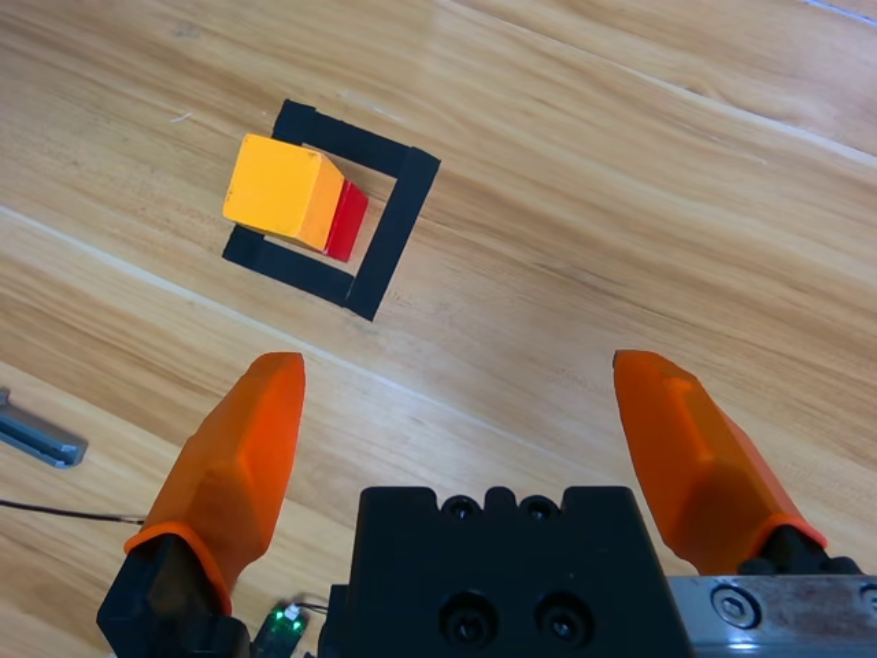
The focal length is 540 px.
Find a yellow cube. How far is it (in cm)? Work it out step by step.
Location: (284, 191)
Edges: (232, 175), (336, 206)
Apparent size = √((336 - 232)² + (206 - 175)²) = 109 px
True size ≈ 4.9 cm
Depth = focal length · true size / apparent size = 540 · 4.9 / 109 = 24.3 cm
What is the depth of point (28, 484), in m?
0.342
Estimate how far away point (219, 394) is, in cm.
32.8
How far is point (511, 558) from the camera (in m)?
0.072
